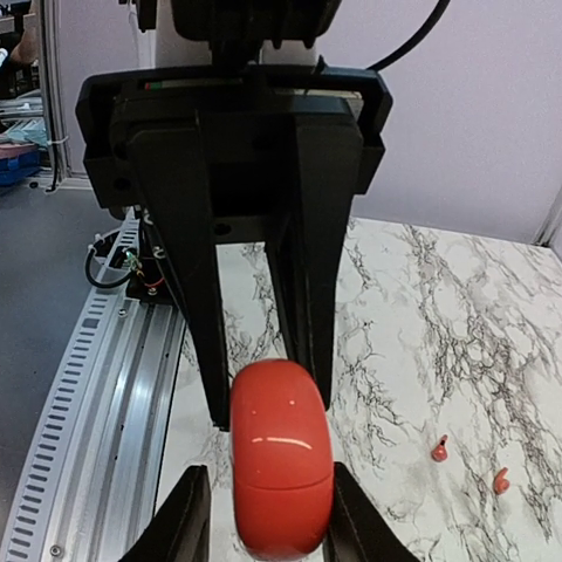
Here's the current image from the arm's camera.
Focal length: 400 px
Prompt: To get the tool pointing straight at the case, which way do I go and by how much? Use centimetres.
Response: 0.2 centimetres to the right, 2.7 centimetres up

